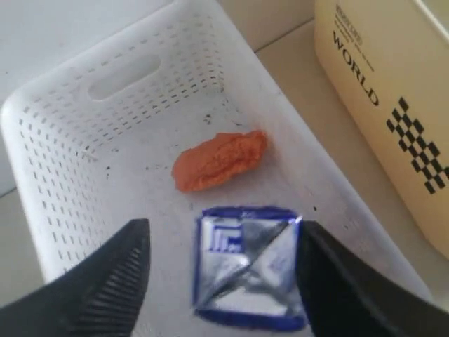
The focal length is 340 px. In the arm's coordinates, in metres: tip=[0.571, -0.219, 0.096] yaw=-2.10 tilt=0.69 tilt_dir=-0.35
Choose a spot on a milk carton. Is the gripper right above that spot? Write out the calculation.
Milk carton: pixel (249, 270)
Where the gripper would land: (235, 247)
Offset right in the picture ≈ 0.006 m
Offset up in the picture ≈ -0.008 m
Picture right, in the arm's axes = (cos(yaw), sin(yaw)) = (cos(-2.10), sin(-2.10)) = (-0.505, -0.863)
Picture up, in the arm's axes = (-sin(yaw), cos(yaw)) = (0.863, -0.505)
Move = offset right × picture right + offset up × picture up = 0.006 × (-0.505, -0.863) + (-0.008) × (0.863, -0.505) = (-0.010, -0.001) m
Target = tip + move = (0.571, -0.219) + (-0.010, -0.001) = (0.561, -0.220) m
Length of the move = √((-0.010)² + (-0.001)²) = 0.010 m
Lined up (within 0.02 m)? 0.010 < 0.02, so yes
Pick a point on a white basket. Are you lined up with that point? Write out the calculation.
White basket: pixel (63, 161)
Where the gripper would land: (235, 247)
Offset right in the picture ≈ -0.125 m
Offset up in the picture ≈ 0.061 m
Picture right, in the arm's axes = (cos(yaw), sin(yaw)) = (cos(-2.10), sin(-2.10)) = (-0.505, -0.863)
Picture up, in the arm's axes = (-sin(yaw), cos(yaw)) = (0.863, -0.505)
Move = offset right × picture right + offset up × picture up = -0.125 × (-0.505, -0.863) + 0.061 × (0.863, -0.505) = (0.116, 0.077) m
Target = tip + move = (0.571, -0.219) + (0.116, 0.077) = (0.687, -0.142) m
Length of the move = √(0.116² + 0.077²) = 0.139 m
Lined up (within 0.02 m)? 0.139 ≥ 0.02, so no
